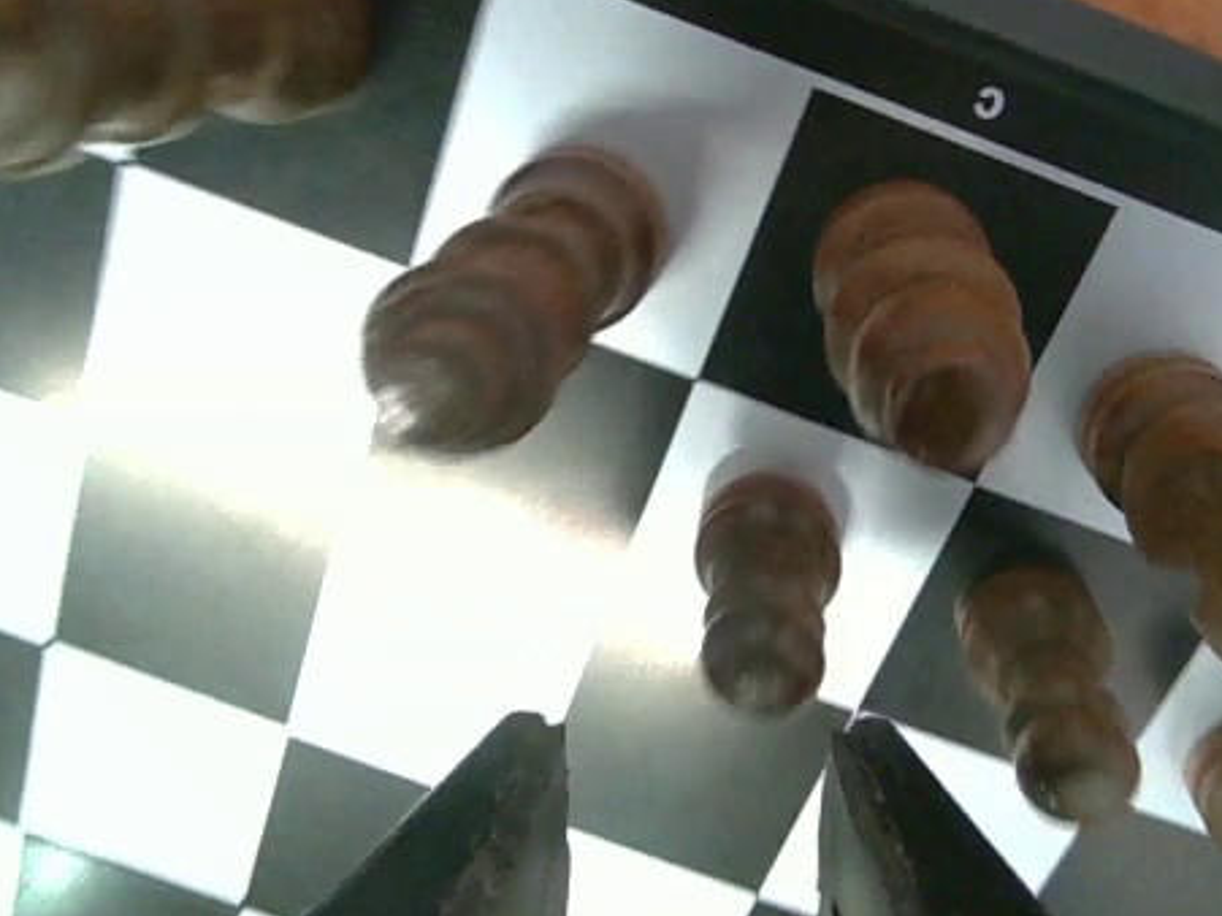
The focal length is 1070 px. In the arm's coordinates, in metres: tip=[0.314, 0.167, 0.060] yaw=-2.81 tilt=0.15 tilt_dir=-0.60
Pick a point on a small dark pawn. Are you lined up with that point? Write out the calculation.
Small dark pawn: at (765, 535)
Going straight down, the gripper lands at: (726, 619)
Offset right in the picture ≈ 0.005 m
Offset up in the picture ≈ 0.016 m
Picture right, in the arm's axes = (cos(yaw), sin(yaw)) = (cos(-2.81), sin(-2.81)) = (-0.946, -0.326)
Picture up, in the arm's axes = (-sin(yaw), cos(yaw)) = (0.326, -0.946)
Move = offset right · picture right + offset up · picture up = 0.005 · (-0.946, -0.326) + 0.016 · (0.326, -0.946) = (0.000, -0.017) m
Target = tip + move = (0.314, 0.167) + (0.000, -0.017) = (0.314, 0.150) m
Distance to move = √(0.000² + (-0.017)²) = 0.017 m
Lined up (within 0.02 m)? 0.017 < 0.02, so yes
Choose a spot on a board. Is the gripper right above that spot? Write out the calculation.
Board: at (163, 643)
Going straight down, the gripper lands at: (726, 619)
Offset right in the picture ≈ -0.069 m
Offset up in the picture ≈ -0.007 m
Picture right, in the arm's axes = (cos(yaw), sin(yaw)) = (cos(-2.81), sin(-2.81)) = (-0.946, -0.326)
Picture up, in the arm's axes = (-sin(yaw), cos(yaw)) = (0.326, -0.946)
Move = offset right · picture right + offset up · picture up = -0.069 · (-0.946, -0.326) + (-0.007) · (0.326, -0.946) = (0.063, 0.029) m
Target = tip + move = (0.314, 0.167) + (0.063, 0.029) = (0.377, 0.196) m
Distance to move = √(0.063² + 0.029²) = 0.069 m
Lined up (within 0.02 m)? 0.069 ≥ 0.02, so no
